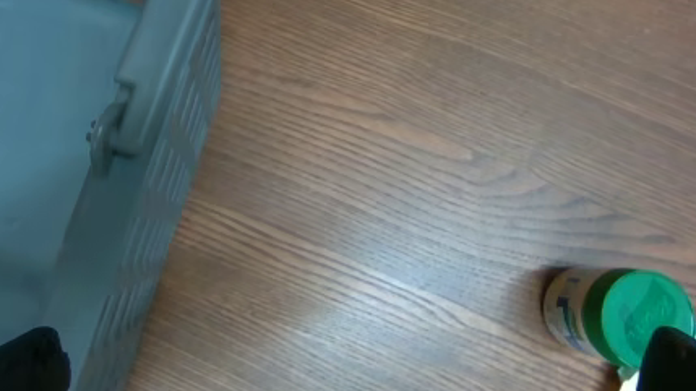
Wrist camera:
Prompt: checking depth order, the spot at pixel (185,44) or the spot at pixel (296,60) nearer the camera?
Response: The spot at pixel (185,44).

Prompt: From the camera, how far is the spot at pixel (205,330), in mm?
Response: 405 mm.

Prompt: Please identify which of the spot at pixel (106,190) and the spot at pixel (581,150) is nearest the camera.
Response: The spot at pixel (106,190).

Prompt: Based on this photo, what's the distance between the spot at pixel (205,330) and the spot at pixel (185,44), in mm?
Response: 301 mm.

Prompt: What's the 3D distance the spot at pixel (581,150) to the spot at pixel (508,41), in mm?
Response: 113 mm.

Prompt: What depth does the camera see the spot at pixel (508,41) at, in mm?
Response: 461 mm.

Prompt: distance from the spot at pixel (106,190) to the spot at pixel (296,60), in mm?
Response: 312 mm.

